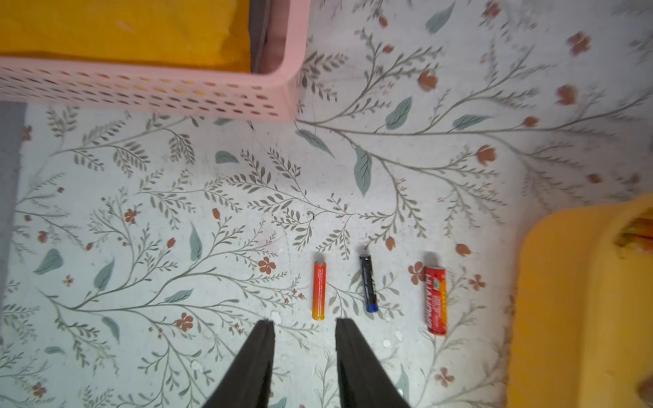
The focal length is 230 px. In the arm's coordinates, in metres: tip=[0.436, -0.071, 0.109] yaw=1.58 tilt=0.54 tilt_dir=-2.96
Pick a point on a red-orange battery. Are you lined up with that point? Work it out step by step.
Red-orange battery: pixel (320, 267)
Spot straight below the gripper: (323, 273)
Gap right in the picture ≈ -0.003 m
Gap up in the picture ≈ 0.005 m
Picture right, in the arm's axes = (cos(yaw), sin(yaw)) = (cos(1.58), sin(1.58)) = (-0.009, 1.000)
Picture up, in the arm's axes = (-sin(yaw), cos(yaw)) = (-1.000, -0.009)
Move = gap right × picture right + gap up × picture up = -0.003 × (-0.009, 1.000) + 0.005 × (-1.000, -0.009) = (-0.005, -0.003) m
New position = tip + move = (0.436, -0.071) + (-0.005, -0.003) = (0.431, -0.074) m
Length of the move = √((-0.005)² + (-0.003)²) = 0.006 m
Lined up (within 0.02 m)? 0.006 < 0.02, so yes
